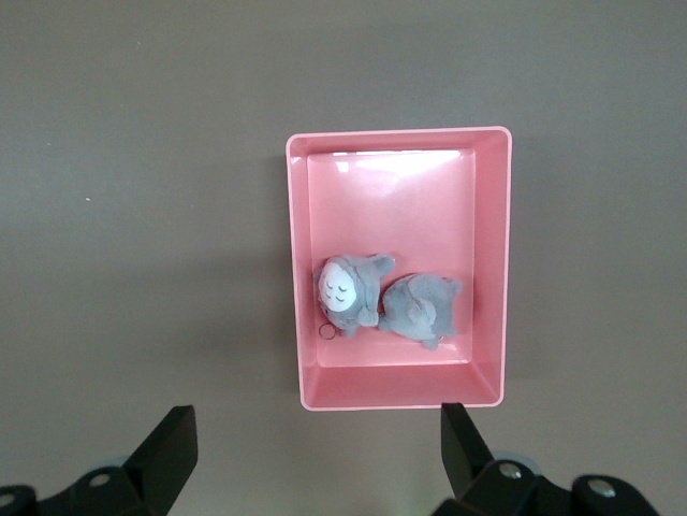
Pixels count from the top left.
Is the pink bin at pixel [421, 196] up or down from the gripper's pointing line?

Go up.

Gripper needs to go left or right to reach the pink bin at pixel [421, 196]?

Confirmed: right.

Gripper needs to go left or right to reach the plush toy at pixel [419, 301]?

Confirmed: right.

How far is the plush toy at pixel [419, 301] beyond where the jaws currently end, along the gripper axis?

About 32.9 centimetres.

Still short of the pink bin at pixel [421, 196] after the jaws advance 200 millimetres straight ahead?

yes

